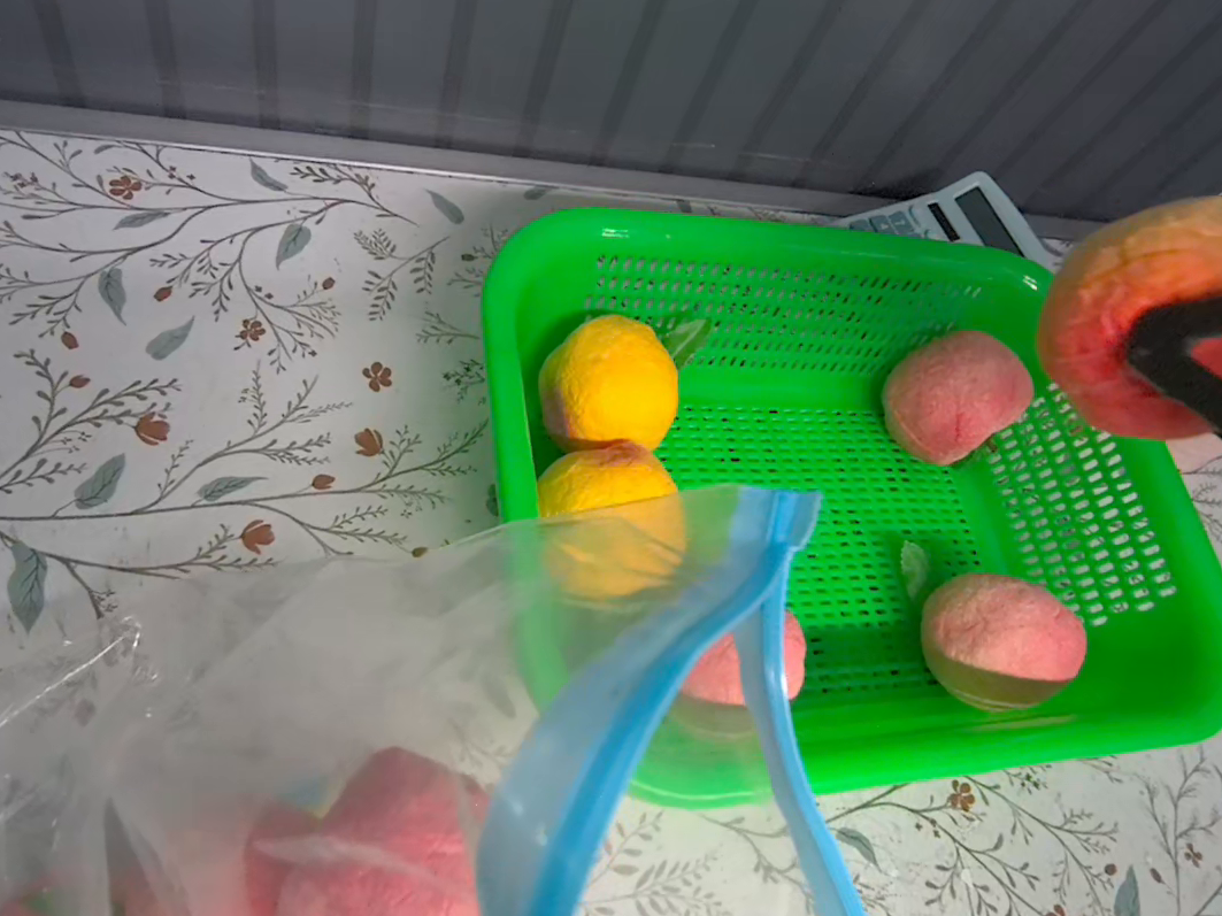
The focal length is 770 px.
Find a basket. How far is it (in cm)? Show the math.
Pixel: (1158, 721)
Endpoints: (841, 228), (888, 785)
Span in pixels = sqrt((888 - 841)^2 + (785 - 228)^2) = 559 px
True span ≈ 26.6 cm
Depth = focal length * true span / span in pixels = 770 * 26.6 / 559 = 36.6 cm
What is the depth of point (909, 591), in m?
0.457
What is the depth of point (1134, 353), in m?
0.265
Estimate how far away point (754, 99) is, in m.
0.519
